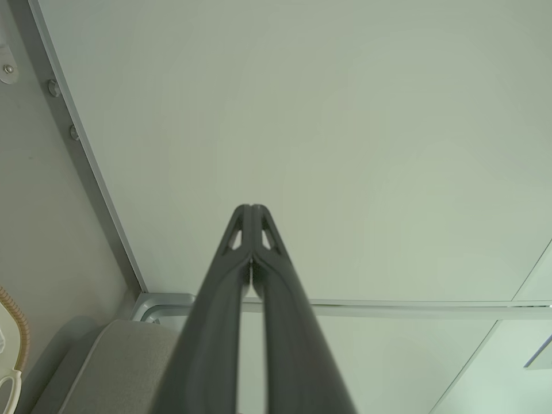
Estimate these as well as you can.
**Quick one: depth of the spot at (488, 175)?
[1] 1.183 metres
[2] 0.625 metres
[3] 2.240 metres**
2

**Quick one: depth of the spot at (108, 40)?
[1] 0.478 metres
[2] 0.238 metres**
1

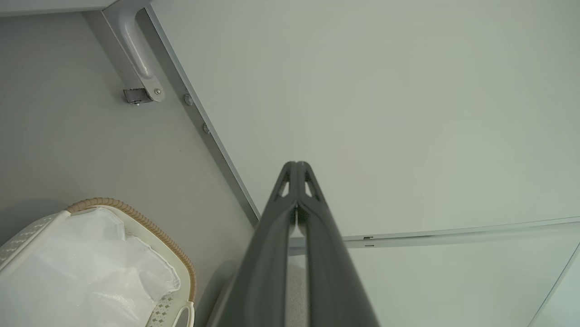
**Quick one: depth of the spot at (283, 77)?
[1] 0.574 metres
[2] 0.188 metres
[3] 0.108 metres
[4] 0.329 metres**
1

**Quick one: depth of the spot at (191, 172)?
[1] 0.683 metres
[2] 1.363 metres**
1

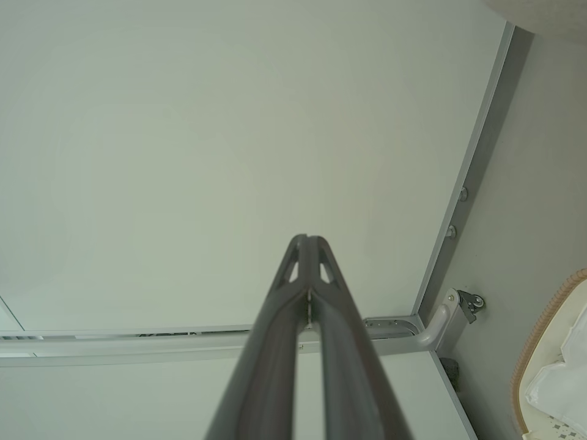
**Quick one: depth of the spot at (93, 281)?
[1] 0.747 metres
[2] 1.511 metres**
1

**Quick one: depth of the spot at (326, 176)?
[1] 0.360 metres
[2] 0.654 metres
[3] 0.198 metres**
2

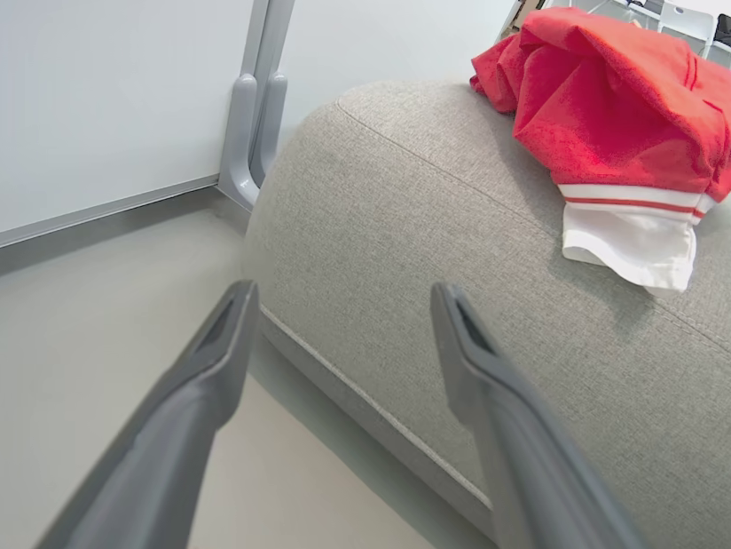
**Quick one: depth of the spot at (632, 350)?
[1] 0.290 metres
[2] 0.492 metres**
1

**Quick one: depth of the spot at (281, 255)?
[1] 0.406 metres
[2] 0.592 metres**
1

